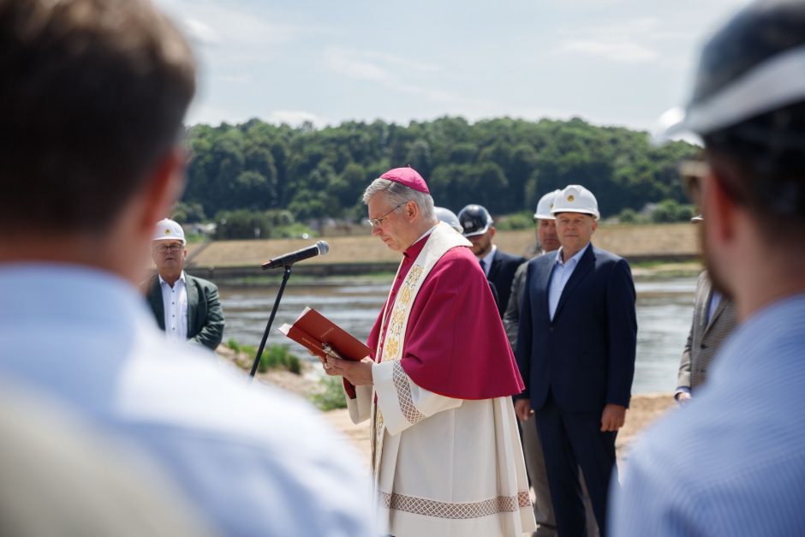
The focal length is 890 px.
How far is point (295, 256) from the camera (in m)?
4.965
